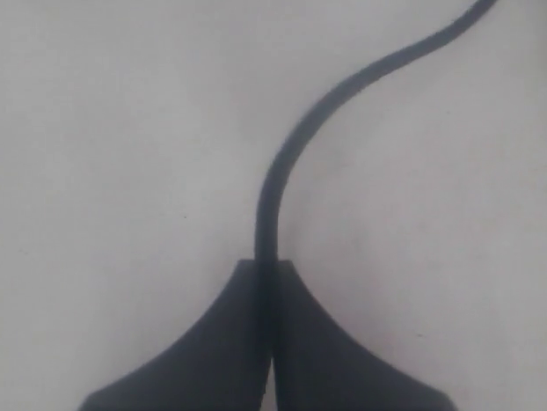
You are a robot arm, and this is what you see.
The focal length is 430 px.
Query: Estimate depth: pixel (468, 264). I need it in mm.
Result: approx. 204 millimetres
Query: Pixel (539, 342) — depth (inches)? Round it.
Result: approx. 8 inches
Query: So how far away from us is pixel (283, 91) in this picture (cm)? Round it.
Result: approx. 22 centimetres
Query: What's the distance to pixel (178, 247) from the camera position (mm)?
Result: approx. 211 millimetres
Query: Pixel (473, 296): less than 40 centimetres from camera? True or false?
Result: true
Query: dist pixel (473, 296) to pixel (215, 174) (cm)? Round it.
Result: approx. 13 centimetres
